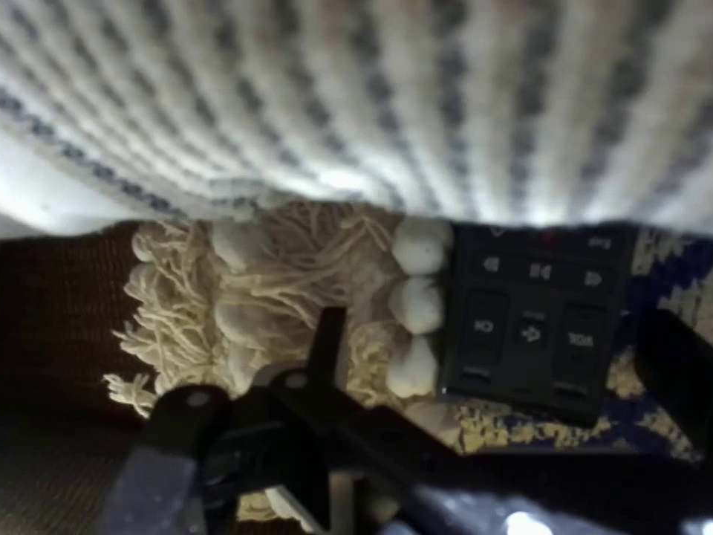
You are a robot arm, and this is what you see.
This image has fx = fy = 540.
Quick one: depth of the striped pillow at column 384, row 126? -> Approx. 5.6 cm.
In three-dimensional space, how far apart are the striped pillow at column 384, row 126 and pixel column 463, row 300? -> Approx. 10.5 cm.
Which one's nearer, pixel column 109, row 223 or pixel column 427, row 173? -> Pixel column 427, row 173.
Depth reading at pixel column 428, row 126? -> Approx. 5.4 cm.
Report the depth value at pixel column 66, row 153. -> Approx. 8.5 cm.
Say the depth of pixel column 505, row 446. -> Approx. 17.9 cm.
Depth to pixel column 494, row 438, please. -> Approx. 17.9 cm.
